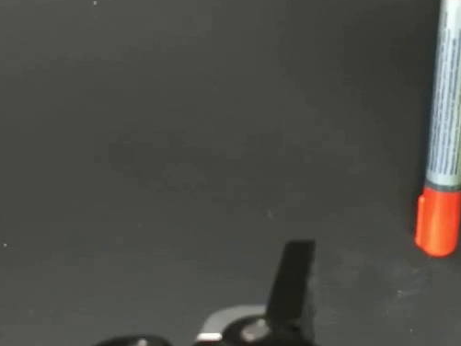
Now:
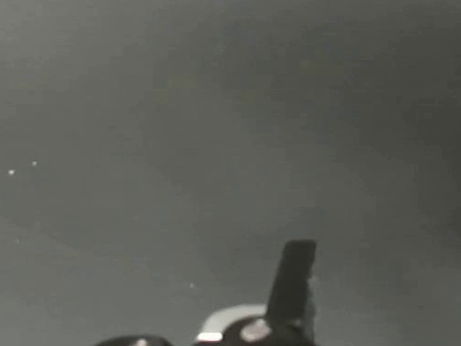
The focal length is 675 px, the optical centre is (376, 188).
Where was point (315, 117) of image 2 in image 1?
out of view
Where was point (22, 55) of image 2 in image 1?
out of view
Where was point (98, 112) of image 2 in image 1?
out of view
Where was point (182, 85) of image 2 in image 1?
out of view
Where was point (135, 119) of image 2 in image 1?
out of view
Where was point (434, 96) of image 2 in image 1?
out of view
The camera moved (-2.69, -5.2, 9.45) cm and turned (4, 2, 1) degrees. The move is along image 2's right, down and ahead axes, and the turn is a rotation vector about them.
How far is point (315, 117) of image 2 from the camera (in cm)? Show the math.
In image 1: out of view, so can't triangulate
Depth by eye ~ 18.3 cm
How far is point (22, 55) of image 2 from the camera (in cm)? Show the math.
In image 1: out of view, so can't triangulate
Depth by eye ~ 17.9 cm
